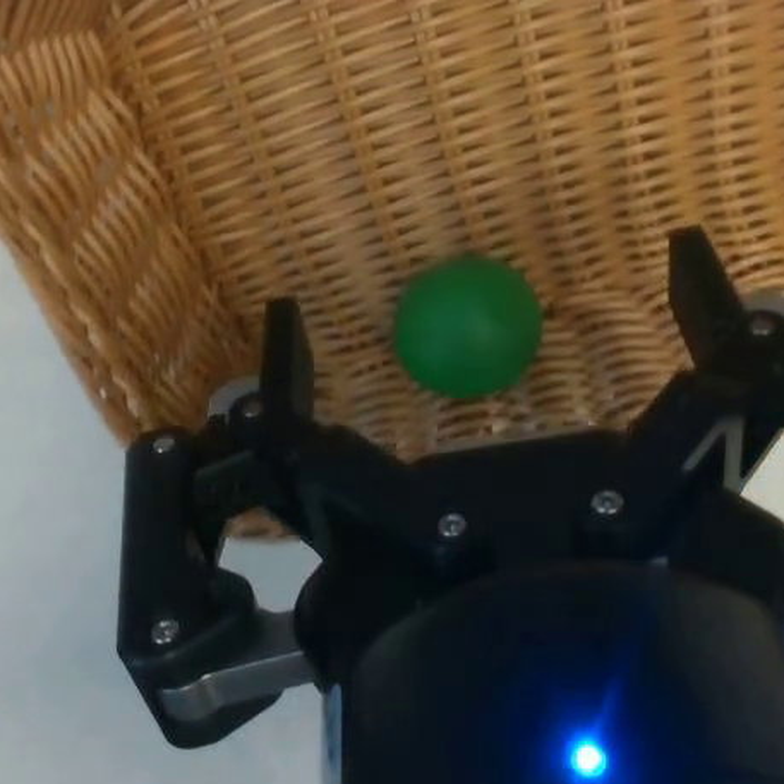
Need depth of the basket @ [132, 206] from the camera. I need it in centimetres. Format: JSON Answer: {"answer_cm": 30.2}
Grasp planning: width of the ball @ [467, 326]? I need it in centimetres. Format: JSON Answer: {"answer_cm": 4.4}
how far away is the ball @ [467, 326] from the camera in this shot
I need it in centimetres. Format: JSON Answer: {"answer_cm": 30.3}
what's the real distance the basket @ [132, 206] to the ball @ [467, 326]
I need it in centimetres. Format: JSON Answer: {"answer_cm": 10.3}
